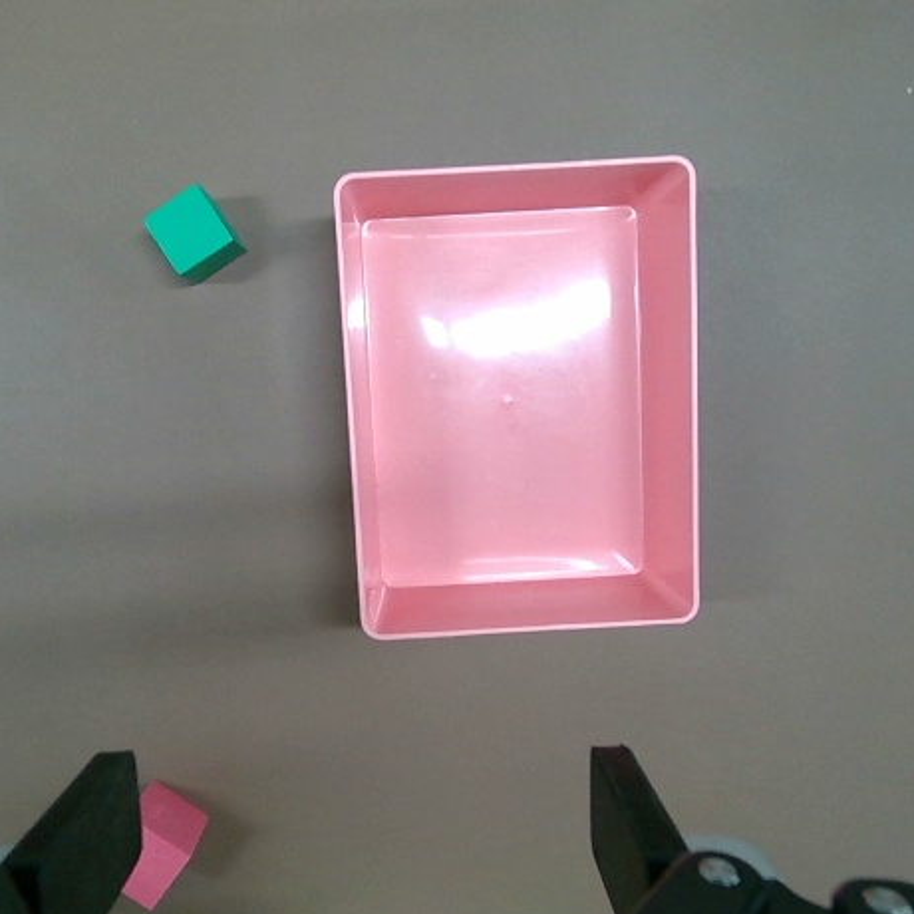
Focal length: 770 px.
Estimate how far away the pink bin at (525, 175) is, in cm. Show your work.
Real size ≈ 32.6 cm
Edges: (513, 165), (537, 631)
Size in the image = √((537 - 513)² + (631 - 165)²) = 467 px
Distance from the camera = focal length × real size / size in the image = 770 × 32.6 / 467 = 53.8 cm
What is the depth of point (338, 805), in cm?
67.3
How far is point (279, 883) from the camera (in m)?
0.684
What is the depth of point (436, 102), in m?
0.595
